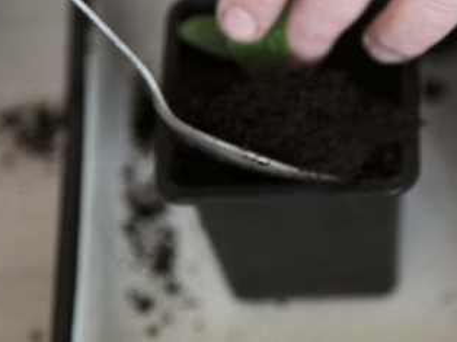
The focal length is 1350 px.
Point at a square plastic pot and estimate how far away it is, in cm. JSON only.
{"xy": [293, 211], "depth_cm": 37.0}
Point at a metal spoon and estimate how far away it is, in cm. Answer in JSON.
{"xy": [153, 86], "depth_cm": 34.7}
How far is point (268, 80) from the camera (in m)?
0.37
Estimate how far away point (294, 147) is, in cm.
35.8
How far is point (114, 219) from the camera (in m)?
0.43
